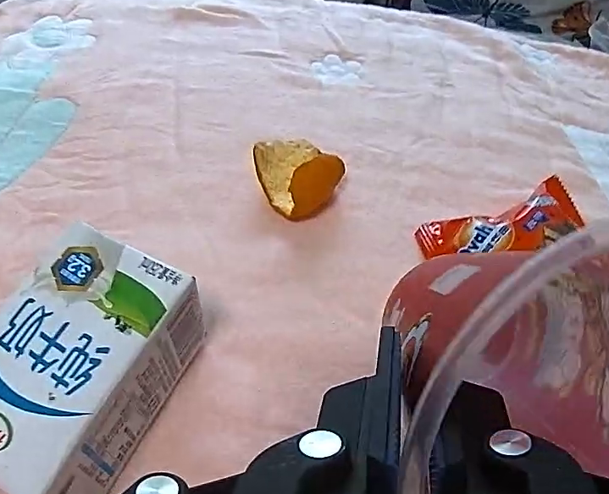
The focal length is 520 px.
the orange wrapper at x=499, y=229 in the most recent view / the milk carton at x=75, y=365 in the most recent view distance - 19.7 centimetres
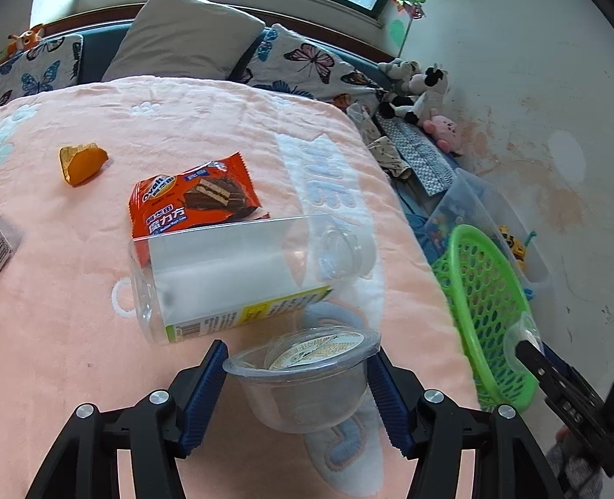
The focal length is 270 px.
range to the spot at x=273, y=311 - 16.2 centimetres
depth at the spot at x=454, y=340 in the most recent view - 21.4 centimetres
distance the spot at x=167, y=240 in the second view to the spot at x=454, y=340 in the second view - 24.5 centimetres
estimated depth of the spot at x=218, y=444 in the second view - 11.1 centimetres
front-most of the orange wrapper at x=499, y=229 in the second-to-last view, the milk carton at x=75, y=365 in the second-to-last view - the milk carton
